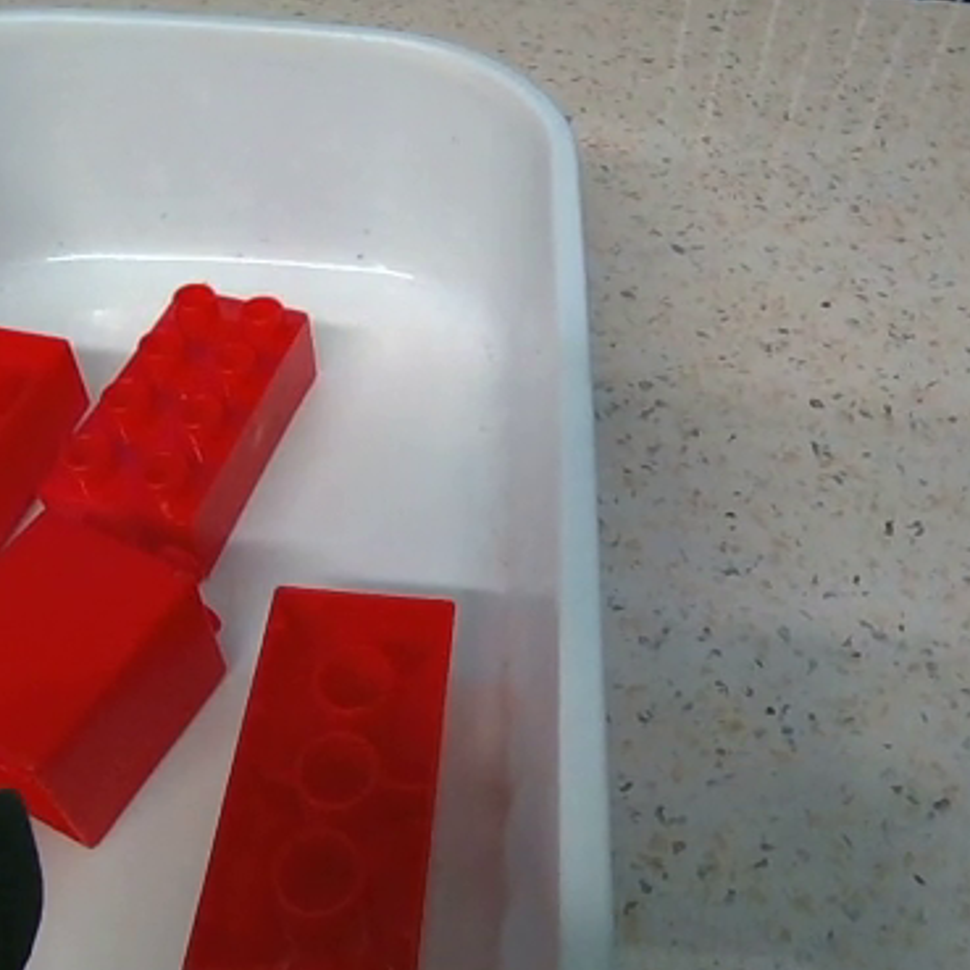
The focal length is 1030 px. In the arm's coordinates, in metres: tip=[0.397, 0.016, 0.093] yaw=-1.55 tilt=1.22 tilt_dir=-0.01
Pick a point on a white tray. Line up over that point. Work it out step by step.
White tray: at (9, 169)
Spot straight below the gripper: (517, 939)
Offset right in the image: about -0.120 m
Offset up in the image: about 0.182 m
Image right, in the arm's axes = (cos(yaw), sin(yaw)) = (cos(-1.55), sin(-1.55)) = (0.021, -1.000)
Image up, in the arm's axes = (-sin(yaw), cos(yaw)) = (1.000, 0.021)
Move = offset right * image right + offset up * image up = -0.120 * (0.021, -1.000) + 0.182 * (1.000, 0.021) = (0.179, 0.124) m
New position = tip + move = (0.397, 0.016) + (0.179, 0.124) = (0.576, 0.140) m
Distance to move = sqrt(0.179^2 + 0.124^2) = 0.218 m
Lined up before the move (within 0.02 m)? 0.218 >= 0.02, so no
